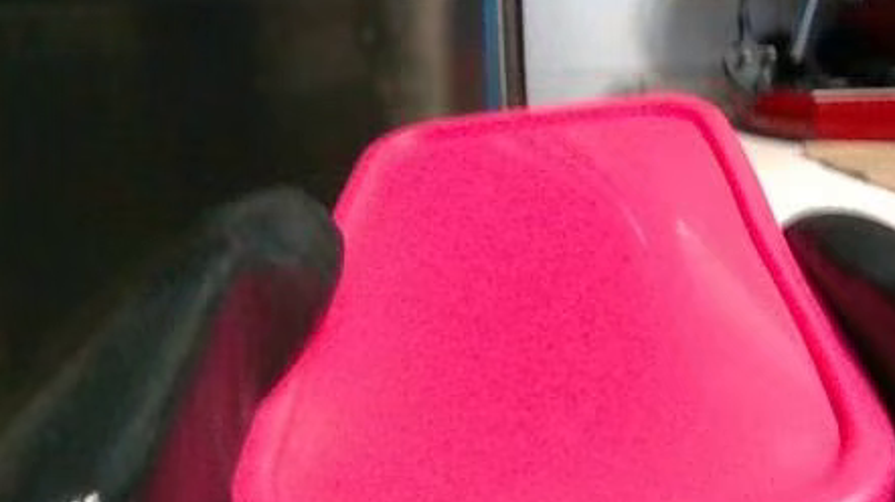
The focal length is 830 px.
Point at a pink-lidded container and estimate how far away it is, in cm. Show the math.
Position in the image: (576, 422)
Opposite edges: (286, 376), (861, 376)
Size in the image = 861 - 286 = 575 px
True size: about 5.7 cm
Depth = focal length * true size / size in the image = 830 * 5.7 / 575 = 8.2 cm
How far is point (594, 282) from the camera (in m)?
0.097
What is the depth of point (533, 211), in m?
0.113
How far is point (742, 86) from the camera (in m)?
0.718
